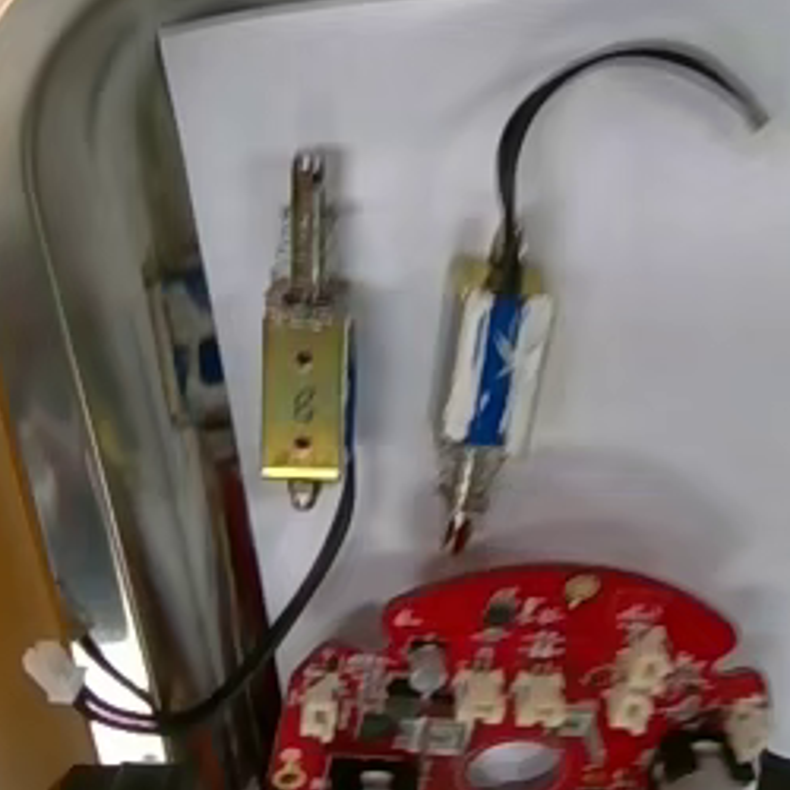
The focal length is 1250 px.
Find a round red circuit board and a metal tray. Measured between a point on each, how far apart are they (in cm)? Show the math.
Round red circuit board: pixel (570, 696), depth ≈ 21.8 cm
Metal tray: pixel (64, 175), depth ≈ 17.7 cm
Difference in the image plane ≈ 11.8 cm
Depth difference = 21.8 − 17.7 = 4.1 cm
Total distance = √(difference in the image plane² + depth difference²) = √(11.8² + 4.1²) = 12.5 cm
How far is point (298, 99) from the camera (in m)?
0.19
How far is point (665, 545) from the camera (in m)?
0.23
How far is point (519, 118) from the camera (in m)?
0.19
